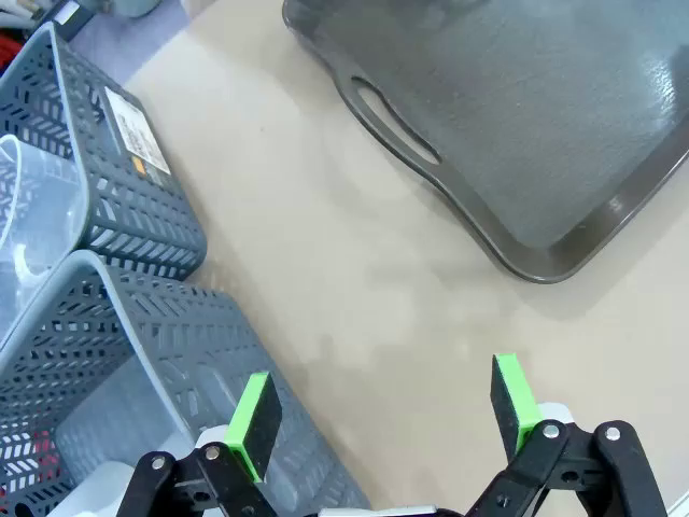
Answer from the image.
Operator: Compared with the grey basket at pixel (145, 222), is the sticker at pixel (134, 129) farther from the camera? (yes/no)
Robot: Yes
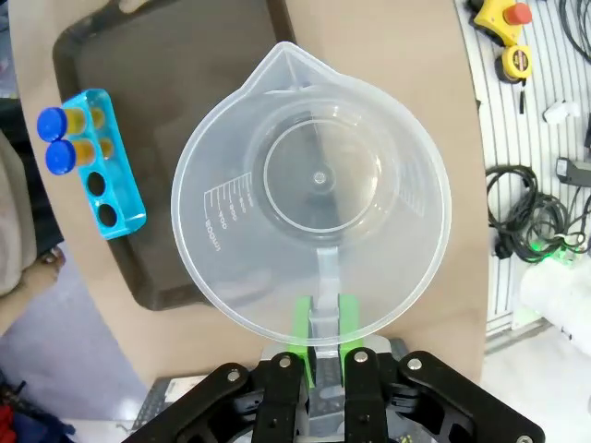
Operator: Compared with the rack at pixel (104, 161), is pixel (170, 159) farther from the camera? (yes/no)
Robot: Yes
